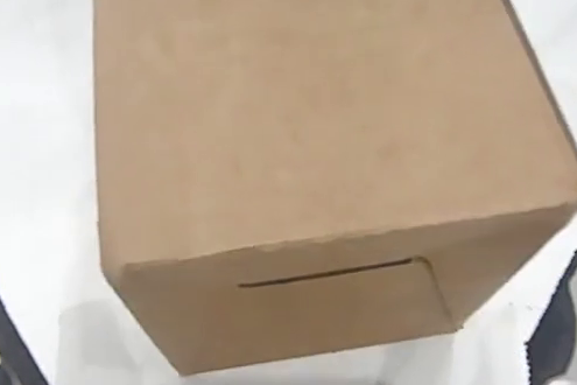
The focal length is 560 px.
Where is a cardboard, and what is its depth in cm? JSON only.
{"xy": [337, 146], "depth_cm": 9.0}
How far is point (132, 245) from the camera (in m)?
0.08
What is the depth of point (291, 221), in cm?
8.5
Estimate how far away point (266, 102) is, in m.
0.09
